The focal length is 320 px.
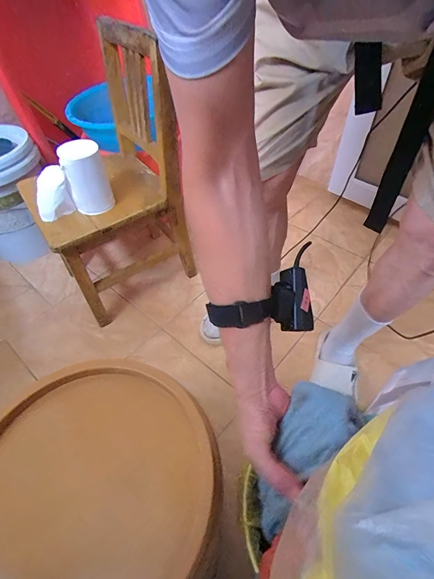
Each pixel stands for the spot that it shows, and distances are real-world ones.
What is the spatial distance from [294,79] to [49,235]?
0.529 meters

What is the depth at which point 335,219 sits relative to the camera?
117.4 centimetres

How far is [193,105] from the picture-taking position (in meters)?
0.240

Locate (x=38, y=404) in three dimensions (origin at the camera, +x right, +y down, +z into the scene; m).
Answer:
(-0.230, 0.148, 0.408)

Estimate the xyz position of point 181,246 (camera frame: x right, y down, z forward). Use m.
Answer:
(-0.100, -0.120, 0.889)

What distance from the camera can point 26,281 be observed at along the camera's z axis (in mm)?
1033

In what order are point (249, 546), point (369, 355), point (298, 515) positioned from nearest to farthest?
point (298, 515) → point (249, 546) → point (369, 355)

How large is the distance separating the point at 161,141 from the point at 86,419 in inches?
21.51

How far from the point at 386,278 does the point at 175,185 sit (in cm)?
50.4

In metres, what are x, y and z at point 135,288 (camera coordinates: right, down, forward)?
(-0.249, -0.002, 0.971)

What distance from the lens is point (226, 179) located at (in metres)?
0.280

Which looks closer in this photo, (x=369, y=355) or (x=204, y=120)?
(x=204, y=120)

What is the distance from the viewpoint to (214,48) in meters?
0.200

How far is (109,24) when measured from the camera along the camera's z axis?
645mm

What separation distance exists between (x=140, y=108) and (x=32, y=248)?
2.115 feet

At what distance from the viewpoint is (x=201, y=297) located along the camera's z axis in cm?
91.5

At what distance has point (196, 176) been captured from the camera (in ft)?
0.889

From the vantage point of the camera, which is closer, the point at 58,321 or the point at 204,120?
the point at 204,120

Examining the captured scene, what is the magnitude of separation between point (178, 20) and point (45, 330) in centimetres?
86.6

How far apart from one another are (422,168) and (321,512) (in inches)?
16.67

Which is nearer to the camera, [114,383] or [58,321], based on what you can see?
[114,383]

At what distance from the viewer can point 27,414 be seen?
1.307 ft

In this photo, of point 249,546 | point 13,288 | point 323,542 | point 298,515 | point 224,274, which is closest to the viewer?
point 323,542
